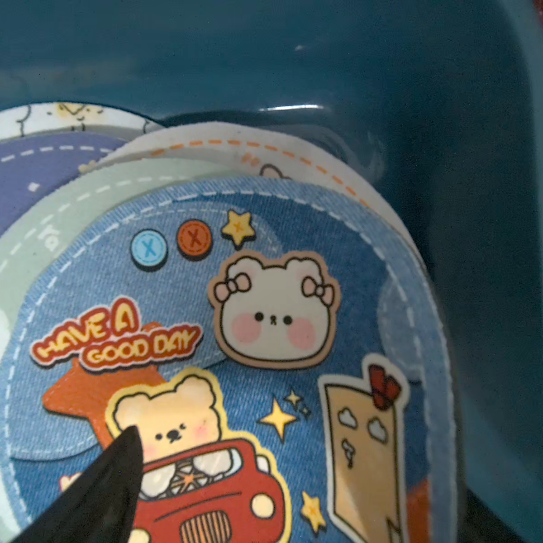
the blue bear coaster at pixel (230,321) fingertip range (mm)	42
